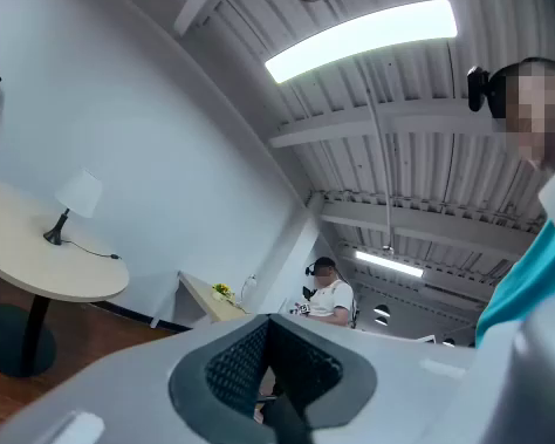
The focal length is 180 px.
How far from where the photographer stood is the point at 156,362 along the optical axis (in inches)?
1.82

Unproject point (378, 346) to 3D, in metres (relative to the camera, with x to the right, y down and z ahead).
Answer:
(0.047, 0.054, 0.065)

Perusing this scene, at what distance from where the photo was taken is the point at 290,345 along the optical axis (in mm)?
82

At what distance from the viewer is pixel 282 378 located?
8.5 cm

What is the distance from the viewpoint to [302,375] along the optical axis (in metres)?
0.074

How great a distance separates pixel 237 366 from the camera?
0.226 ft

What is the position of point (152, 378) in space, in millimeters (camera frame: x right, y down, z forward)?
(-41, 55, 38)

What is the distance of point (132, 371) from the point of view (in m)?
0.038

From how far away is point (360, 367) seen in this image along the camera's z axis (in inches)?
2.09

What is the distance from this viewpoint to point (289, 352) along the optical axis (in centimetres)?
8.2

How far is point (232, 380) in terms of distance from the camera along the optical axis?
6.4 centimetres
